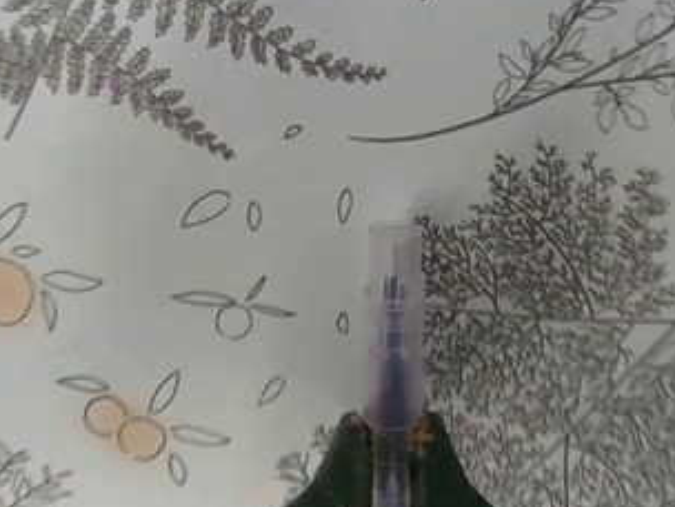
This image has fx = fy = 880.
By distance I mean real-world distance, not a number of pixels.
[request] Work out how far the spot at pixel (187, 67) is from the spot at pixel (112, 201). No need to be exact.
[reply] Around 3 centimeters.
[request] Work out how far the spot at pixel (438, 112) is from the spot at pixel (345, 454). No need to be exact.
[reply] Around 6 centimeters.
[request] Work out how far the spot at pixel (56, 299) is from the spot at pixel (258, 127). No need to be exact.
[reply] Around 5 centimeters.
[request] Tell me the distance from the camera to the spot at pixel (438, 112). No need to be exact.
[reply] Around 14 centimeters.
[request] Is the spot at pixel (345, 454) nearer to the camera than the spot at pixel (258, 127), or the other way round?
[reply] The spot at pixel (345, 454).
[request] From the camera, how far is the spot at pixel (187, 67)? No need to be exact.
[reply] Around 14 centimeters.
